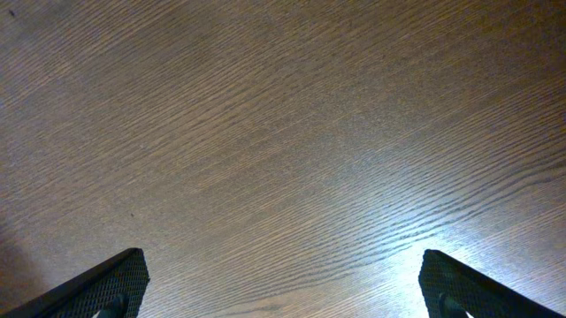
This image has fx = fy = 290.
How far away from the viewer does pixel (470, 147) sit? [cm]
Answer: 24.1 centimetres
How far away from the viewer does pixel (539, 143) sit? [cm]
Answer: 23.9 centimetres
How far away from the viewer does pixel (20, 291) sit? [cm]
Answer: 27.3 centimetres
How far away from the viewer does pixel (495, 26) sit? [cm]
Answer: 22.4 centimetres
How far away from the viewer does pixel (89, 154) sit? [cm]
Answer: 24.9 centimetres
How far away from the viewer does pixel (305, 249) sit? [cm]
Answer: 26.1 centimetres
